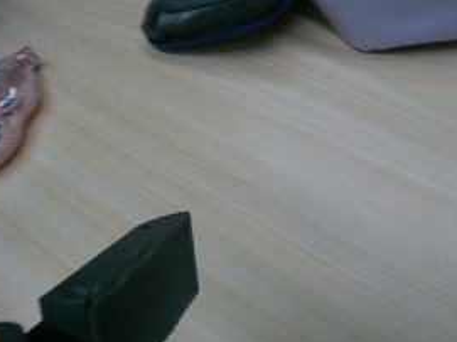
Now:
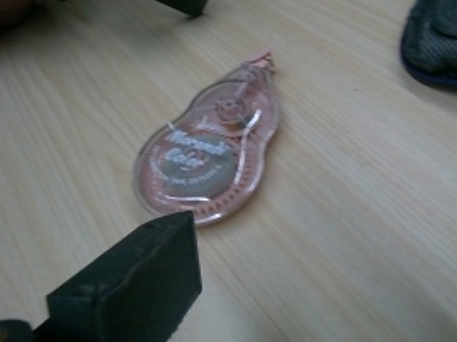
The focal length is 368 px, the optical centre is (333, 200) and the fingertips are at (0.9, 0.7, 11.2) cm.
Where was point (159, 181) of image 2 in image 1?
out of view
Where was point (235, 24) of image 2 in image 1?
[11, 33]
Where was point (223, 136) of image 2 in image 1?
out of view
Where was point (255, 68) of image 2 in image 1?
[13, 60]
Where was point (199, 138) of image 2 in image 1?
out of view
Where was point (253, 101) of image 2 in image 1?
[12, 85]
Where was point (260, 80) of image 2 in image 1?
[17, 68]
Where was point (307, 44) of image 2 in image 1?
[72, 39]
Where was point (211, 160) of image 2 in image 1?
out of view
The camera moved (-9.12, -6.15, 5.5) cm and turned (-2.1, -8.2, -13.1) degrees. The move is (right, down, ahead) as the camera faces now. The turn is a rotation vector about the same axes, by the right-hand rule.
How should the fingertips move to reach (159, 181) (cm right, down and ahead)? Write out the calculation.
Same point in image 1: out of view, so can't triangulate
Depth ≈ 14.6 cm
Right of the camera = (x - centre x) * depth / focal length = (159 - 333) * 14.6 / 368 = -6.9 cm
Down from the camera = (y - centre y) * depth / focal length = (181 - 200) * 14.6 / 368 = -0.8 cm
From the fingertips = (right, down, depth) - fingertips = (-6.9, -0.8, 14.6) - (0.9, 0.7, 11.2) = (-7.8, -1.5, 3.4) cm
Would the fingertips close on that exact spot? no
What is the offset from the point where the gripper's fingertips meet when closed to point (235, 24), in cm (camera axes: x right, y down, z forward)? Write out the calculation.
Same point in image 1: (11, 33)
Lens distortion: small
Without the rotation = (11, 33) rotated by (2.1, 8.2, 13.1) degrees = (131, -24)
Shift in x = 131 - 235 = -104 px
Pixels from centre = 131 - 333 = -202 px
Depth = (focal length * move right - pixels from centre * move ahead) / shift = (368 * (-9.12) - (-202) * 5.5) / (-104) = (-3356.16 - (-1111)) / (-104) = -2245.16 / (-104) = 21.6 cm
Right of the camera = (x - centre x) * depth / focal length = (235 - 333) * 21.6 / 368 = -5.8 cm
Down from the camera = (y - centre y) * depth / focal length = (24 - 200) * 21.6 / 368 = -10.3 cm
From the fingertips = (right, down, depth) - fingertips = (-5.8, -10.3, 21.6) - (0.9, 0.7, 11.2) = (-6.7, -11.0, 10.4) cm
Would the fingertips close on that exact spot? no
